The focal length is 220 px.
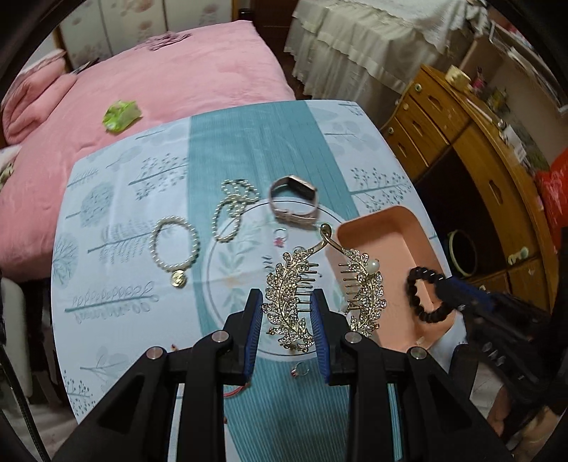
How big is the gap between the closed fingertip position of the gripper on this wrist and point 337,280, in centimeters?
14.6

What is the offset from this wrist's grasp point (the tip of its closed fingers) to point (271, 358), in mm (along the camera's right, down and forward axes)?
(-12, 96, 89)

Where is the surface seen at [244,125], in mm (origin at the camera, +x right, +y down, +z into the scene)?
(-68, -204, 344)

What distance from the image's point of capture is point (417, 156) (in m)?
0.792

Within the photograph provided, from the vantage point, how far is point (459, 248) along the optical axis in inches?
34.28

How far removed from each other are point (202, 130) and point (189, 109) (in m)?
0.316

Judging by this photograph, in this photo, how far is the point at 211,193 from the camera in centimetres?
28.8

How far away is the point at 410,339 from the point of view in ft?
0.772

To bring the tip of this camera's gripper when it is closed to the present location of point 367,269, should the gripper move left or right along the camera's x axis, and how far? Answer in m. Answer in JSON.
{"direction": "right", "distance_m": 0.053}

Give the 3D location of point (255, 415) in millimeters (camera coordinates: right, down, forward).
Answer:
(-31, 201, 191)

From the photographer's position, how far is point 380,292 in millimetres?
123

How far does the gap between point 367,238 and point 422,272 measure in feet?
0.291

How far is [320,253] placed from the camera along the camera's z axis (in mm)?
270

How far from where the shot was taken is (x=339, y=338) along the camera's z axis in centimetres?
7.9

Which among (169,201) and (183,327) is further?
(169,201)

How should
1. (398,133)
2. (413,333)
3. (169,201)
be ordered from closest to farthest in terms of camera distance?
(413,333), (169,201), (398,133)

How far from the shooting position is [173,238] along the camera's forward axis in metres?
0.260

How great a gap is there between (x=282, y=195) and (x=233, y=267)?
0.118m

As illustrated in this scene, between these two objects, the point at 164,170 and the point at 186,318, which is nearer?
the point at 186,318

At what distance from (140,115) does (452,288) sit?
836 mm

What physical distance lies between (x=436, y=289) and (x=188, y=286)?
0.267 m

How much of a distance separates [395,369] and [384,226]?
0.253 m

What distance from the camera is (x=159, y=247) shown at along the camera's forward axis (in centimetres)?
25.3

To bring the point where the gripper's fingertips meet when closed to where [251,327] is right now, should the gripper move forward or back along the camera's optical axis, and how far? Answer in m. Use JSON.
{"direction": "back", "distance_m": 0.039}

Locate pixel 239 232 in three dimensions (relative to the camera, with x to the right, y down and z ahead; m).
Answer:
(-0.055, -0.011, 0.271)

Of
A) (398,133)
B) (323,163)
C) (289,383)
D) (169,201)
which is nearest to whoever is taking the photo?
(289,383)

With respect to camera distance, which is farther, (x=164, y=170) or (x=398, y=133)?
(x=398, y=133)
